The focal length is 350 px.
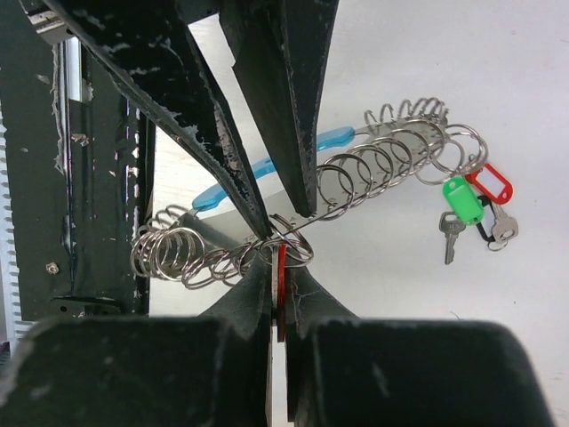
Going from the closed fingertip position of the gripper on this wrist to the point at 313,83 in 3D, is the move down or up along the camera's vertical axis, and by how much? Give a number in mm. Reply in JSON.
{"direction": "up", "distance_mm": 51}

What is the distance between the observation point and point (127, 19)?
0.059m

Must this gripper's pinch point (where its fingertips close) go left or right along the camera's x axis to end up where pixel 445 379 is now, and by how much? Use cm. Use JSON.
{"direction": "right", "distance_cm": 1.7}

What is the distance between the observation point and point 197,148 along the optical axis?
0.087 meters

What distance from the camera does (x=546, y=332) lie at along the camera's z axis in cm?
35.4

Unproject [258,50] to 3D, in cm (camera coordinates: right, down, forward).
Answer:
(-0.7, -4.3, 9.1)

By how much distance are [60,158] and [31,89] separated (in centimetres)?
5.8

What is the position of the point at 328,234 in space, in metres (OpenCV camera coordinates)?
(0.041, 0.018, 0.323)

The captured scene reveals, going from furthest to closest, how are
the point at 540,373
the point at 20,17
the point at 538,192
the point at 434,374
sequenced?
1. the point at 540,373
2. the point at 538,192
3. the point at 20,17
4. the point at 434,374

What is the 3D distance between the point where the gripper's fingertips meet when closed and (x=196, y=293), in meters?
0.216

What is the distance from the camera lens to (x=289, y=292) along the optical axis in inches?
3.74

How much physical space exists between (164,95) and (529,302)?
0.400 metres

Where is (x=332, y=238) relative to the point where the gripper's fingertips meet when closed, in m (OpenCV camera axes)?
(0.047, 0.006, 0.175)

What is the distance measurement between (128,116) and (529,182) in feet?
1.175

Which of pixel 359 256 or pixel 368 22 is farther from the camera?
pixel 359 256

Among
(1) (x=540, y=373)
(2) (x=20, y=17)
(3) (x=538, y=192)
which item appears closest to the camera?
(2) (x=20, y=17)

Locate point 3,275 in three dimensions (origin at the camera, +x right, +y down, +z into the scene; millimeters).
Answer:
(-268, 58, 327)

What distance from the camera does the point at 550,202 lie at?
31.6 cm

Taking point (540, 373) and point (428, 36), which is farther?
point (540, 373)

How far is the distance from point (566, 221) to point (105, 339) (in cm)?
40.3

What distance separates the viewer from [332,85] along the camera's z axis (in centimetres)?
28.7

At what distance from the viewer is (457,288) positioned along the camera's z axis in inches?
13.38

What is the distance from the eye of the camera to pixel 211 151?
9.0 centimetres

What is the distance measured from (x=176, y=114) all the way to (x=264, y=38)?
0.029m

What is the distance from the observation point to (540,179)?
12.22 inches

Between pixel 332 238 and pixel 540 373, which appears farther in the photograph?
pixel 540 373

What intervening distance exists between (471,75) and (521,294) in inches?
8.60
